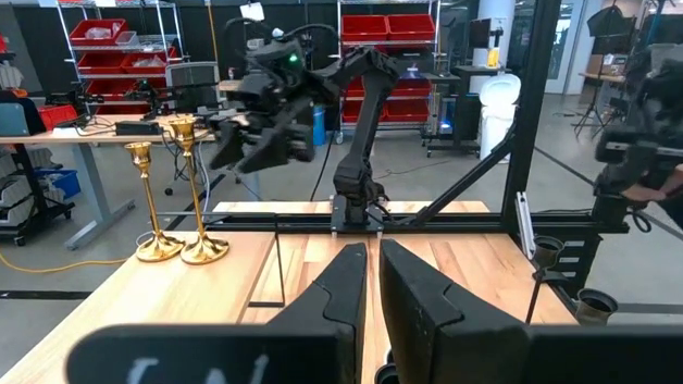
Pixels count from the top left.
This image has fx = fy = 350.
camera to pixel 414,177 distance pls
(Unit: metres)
Approximately 3.469 m.
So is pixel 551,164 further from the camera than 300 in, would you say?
No.
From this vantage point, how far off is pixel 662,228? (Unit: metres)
2.520 m or so.
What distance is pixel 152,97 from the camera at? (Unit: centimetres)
It's 262.9 cm away.
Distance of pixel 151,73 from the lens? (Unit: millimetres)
Looks like 4312 mm.
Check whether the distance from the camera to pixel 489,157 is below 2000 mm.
Yes.
